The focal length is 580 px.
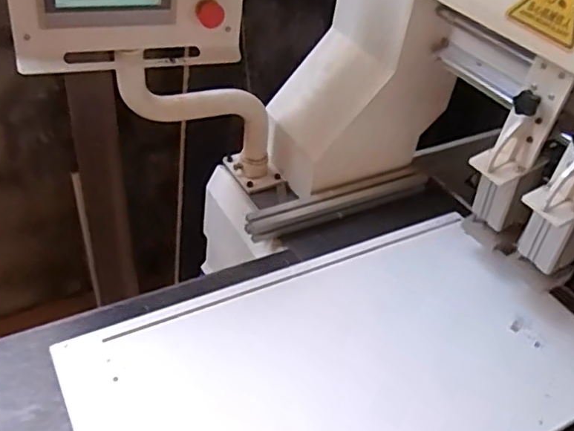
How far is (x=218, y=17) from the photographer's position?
892mm

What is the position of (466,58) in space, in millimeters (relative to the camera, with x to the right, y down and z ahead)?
(304, -269, 1003)

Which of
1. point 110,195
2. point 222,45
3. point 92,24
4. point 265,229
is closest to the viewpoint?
point 92,24

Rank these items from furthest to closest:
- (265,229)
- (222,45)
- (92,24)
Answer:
(265,229) → (222,45) → (92,24)

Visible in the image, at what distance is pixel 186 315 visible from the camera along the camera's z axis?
0.897m

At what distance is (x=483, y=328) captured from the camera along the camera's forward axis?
3.209 ft

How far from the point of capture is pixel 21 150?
1.443 m

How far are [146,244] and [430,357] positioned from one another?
3.450ft

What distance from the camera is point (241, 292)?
0.948 metres

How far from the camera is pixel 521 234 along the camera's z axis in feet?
3.143

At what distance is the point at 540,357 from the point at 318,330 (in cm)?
33.8

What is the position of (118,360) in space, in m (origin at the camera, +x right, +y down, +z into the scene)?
(-0.241, 0.205, 0.813)

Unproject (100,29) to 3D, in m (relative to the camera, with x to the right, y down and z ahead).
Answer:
(-0.288, -0.287, 0.854)

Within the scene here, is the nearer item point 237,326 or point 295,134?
point 237,326

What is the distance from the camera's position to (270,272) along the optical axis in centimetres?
99.2

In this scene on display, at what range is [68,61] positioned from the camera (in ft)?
2.835

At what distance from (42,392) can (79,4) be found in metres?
0.552

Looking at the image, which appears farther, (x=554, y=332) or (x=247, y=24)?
(x=247, y=24)

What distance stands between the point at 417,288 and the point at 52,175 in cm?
105.5

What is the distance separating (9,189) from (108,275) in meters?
0.378

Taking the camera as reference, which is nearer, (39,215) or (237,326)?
(237,326)

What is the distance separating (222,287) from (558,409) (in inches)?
20.60

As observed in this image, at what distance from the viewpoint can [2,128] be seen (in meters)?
1.376
